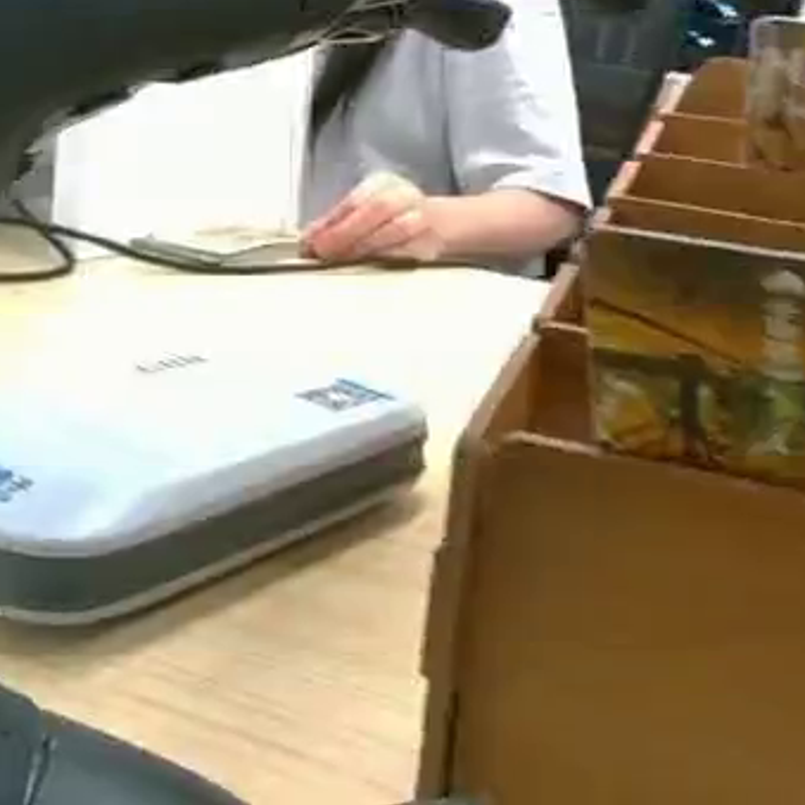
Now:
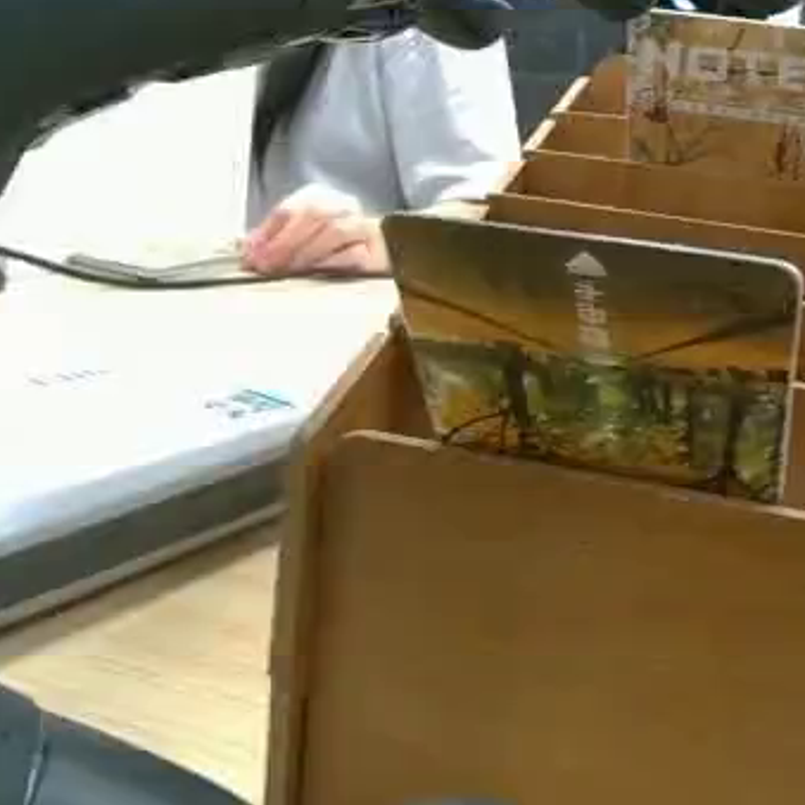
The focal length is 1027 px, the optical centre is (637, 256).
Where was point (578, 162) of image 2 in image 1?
[691, 166]
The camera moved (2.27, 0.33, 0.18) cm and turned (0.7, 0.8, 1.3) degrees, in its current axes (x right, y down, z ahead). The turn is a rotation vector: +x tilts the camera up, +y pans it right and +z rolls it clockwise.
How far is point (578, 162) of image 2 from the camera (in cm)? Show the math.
Match in image 1: (691, 166)
Lens distortion: small
Without the rotation = (691, 166) rotated by (-0.7, -0.8, -1.3) degrees = (675, 178)
Shift in x = 675 - 578 = 97 px
Pixels from centre = 675 - 637 = 38 px
Depth = (focal length * move right - pixels from centre * move ahead) / shift = (1027 * 2.27 - 38 * 0.18) / 97 = (2331.29 - 6.84) / 97 = 2324.45 / 97 = 24.0 cm
